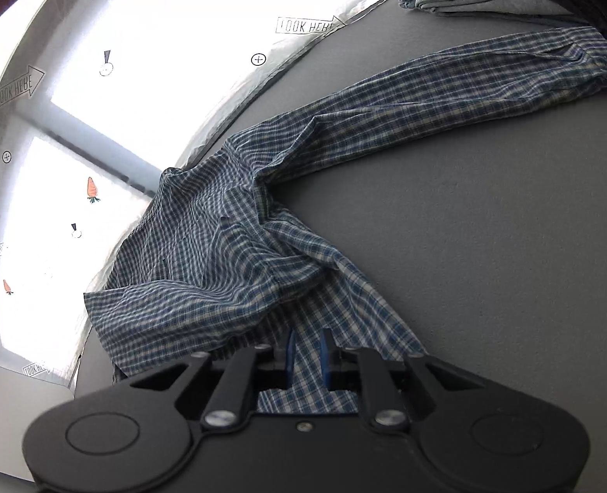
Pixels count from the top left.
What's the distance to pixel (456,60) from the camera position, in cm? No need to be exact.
About 18 cm
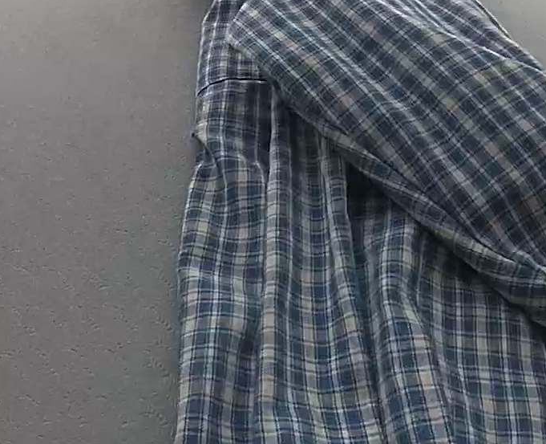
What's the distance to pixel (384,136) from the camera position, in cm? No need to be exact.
About 24 cm
